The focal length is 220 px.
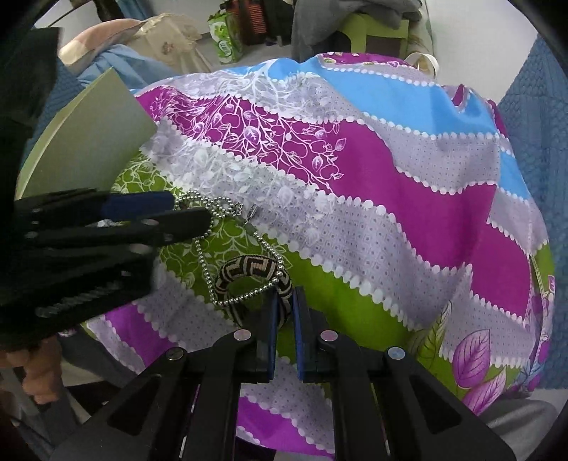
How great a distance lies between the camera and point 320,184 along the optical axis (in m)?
0.159

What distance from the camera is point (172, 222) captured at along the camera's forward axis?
10.3cm

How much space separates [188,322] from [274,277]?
7.4 cm

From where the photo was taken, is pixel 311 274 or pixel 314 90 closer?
pixel 311 274

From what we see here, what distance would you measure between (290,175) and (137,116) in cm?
18.5

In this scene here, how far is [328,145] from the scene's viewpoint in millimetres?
164

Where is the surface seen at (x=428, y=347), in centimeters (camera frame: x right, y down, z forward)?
(8.1, 6.1, 8.9)

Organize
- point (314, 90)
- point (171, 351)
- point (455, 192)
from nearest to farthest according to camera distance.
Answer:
point (171, 351), point (455, 192), point (314, 90)

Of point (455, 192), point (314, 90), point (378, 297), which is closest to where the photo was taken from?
point (378, 297)

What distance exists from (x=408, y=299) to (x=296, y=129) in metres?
0.163

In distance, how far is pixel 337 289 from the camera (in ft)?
0.409

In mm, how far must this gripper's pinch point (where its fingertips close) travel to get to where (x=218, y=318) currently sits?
45

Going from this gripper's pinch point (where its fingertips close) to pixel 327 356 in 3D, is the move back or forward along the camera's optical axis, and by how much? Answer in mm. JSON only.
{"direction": "back", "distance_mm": 59}

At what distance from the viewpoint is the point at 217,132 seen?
0.597 ft

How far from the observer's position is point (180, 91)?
22.5 centimetres

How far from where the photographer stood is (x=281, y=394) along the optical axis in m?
0.111

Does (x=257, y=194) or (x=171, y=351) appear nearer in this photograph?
(x=171, y=351)

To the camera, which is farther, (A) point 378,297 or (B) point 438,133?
(B) point 438,133

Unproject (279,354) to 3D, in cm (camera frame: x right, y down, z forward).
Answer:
(-0.1, 7.2, 12.0)

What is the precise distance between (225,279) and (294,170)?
0.099m

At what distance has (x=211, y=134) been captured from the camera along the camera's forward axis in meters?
0.182

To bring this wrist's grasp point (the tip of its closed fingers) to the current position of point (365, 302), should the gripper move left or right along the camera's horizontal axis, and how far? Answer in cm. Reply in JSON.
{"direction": "right", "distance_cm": 4.5}

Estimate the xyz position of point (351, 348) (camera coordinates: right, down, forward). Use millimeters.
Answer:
(25, 40, 69)

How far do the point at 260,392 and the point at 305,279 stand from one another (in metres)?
0.081

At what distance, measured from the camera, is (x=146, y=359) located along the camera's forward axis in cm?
12.2

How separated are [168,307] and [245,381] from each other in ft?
0.311

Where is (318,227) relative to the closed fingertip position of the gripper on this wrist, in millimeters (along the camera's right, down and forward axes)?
(24, -43, 17)
